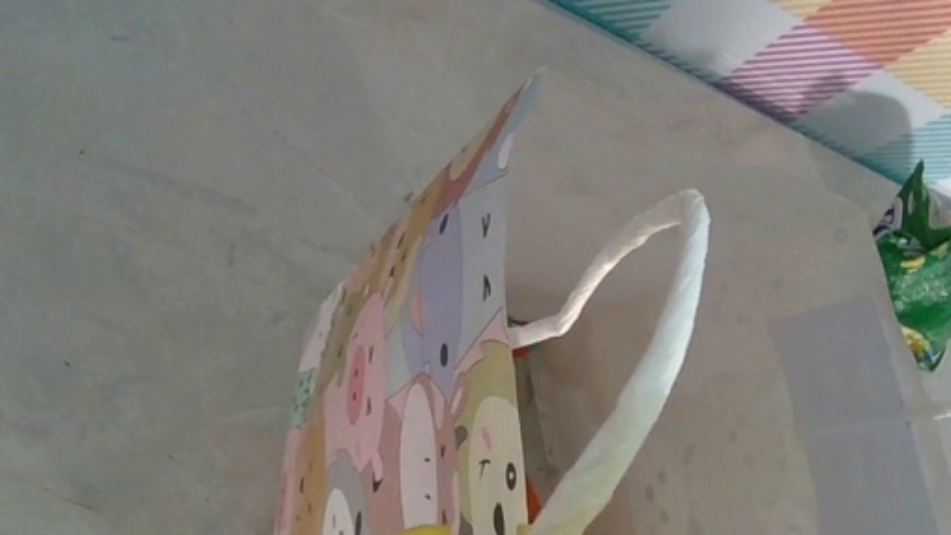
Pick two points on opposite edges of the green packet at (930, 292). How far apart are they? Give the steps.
Real size ≈ 13.9 cm
Edge pixels: (901, 187), (947, 349)
Size in the image = √((947 − 901)² + (349 − 187)²) = 168 px
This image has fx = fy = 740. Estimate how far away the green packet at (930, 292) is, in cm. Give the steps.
Distance = focal length × real size / size in the image = 740 × 13.9 / 168 = 61.2 cm
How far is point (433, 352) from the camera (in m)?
0.198
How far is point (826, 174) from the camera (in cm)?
64.8
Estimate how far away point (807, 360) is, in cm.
24.6
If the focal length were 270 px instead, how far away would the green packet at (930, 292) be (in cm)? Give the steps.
Distance = focal length × real size / size in the image = 270 × 13.9 / 168 = 22.3 cm
